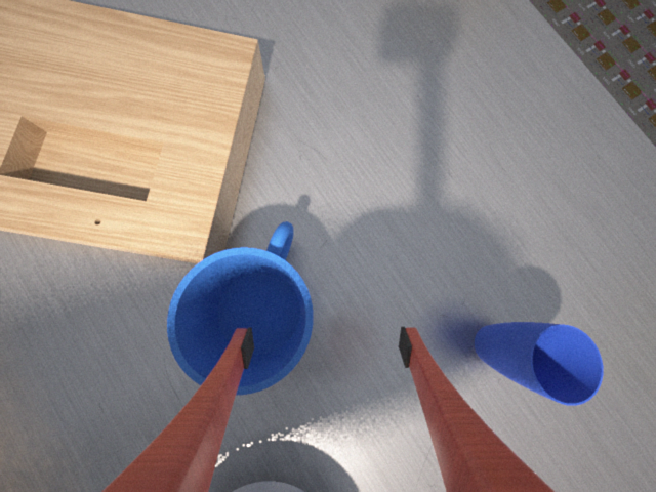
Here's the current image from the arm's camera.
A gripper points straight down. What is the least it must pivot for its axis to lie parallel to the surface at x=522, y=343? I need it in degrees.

1

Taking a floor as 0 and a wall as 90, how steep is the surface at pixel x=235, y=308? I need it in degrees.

0

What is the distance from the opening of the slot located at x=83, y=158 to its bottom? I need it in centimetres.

2.2

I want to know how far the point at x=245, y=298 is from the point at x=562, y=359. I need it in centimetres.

24.8

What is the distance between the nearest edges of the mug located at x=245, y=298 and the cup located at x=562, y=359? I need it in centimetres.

14.0

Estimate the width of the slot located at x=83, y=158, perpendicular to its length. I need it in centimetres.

4.8

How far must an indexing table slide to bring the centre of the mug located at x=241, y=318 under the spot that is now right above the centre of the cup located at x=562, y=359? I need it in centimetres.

20.8

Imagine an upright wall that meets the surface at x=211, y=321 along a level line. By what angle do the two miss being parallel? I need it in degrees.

5

